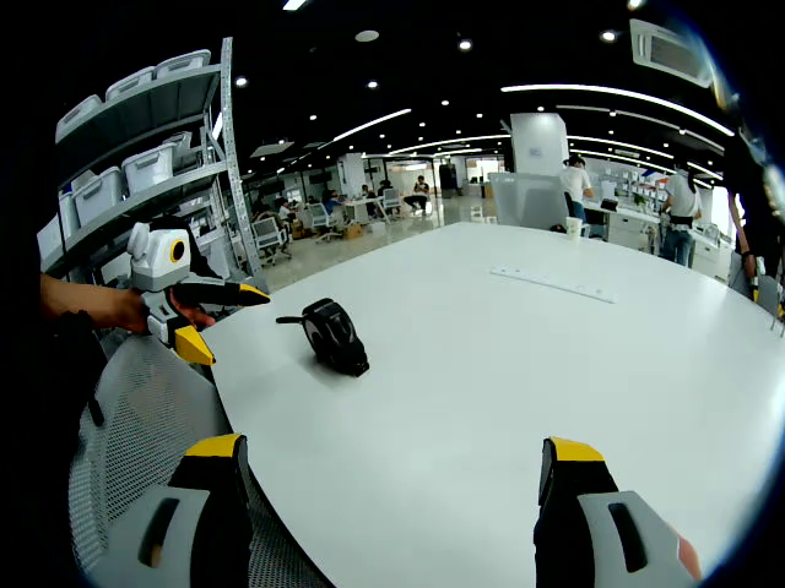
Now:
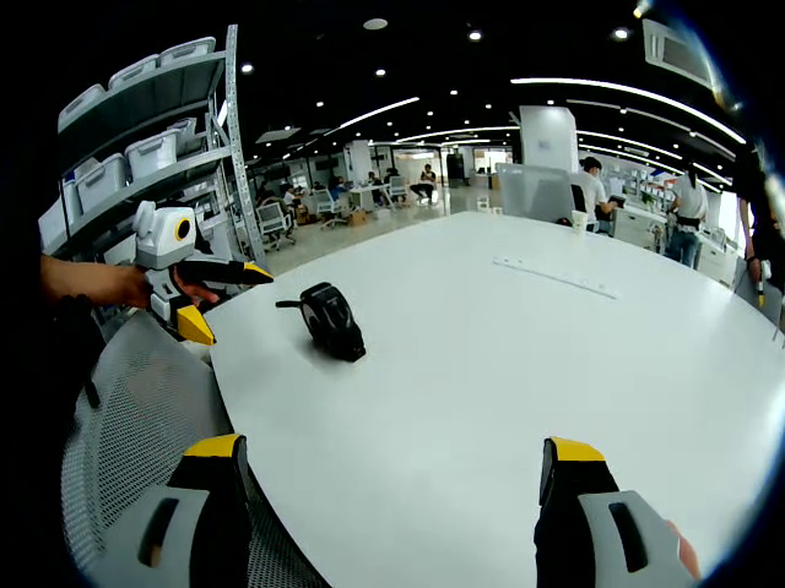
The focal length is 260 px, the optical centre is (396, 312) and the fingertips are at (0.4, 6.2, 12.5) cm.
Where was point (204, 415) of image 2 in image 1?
[208, 431]
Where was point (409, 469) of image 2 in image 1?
[409, 474]
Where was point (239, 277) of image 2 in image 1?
[236, 298]
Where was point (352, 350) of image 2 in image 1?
[356, 365]
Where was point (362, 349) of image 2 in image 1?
[366, 364]
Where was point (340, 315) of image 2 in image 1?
[343, 330]
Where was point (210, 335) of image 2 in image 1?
[209, 354]
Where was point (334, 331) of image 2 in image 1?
[337, 346]
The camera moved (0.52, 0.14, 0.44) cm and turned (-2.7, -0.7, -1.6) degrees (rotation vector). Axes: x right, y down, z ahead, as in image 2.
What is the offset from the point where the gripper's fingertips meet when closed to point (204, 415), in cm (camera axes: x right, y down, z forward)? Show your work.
Same point in image 1: (208, 431)
Lens distortion: too large to triangulate
Estimated depth ≈ 23.3 cm
Right of the camera ≈ -23.2 cm
Down from the camera ≈ 12.5 cm
From the fingertips = (right, down, depth) - fingertips = (-23.2, 12.5, 23.3) - (0.4, 6.2, 12.5) = (-23.6, 6.3, 10.8) cm
Between the fingers? no
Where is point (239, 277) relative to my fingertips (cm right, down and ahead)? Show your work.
Same point in image 1: (236, 298)
Lens distortion: too large to triangulate
Estimated depth ≈ 27.2 cm
Right of the camera ≈ -18.9 cm
Down from the camera ≈ -4.3 cm
From the fingertips = (right, down, depth) - fingertips = (-18.9, -4.3, 27.2) - (0.4, 6.2, 12.5) = (-19.3, -10.5, 14.7) cm
Between the fingers? no
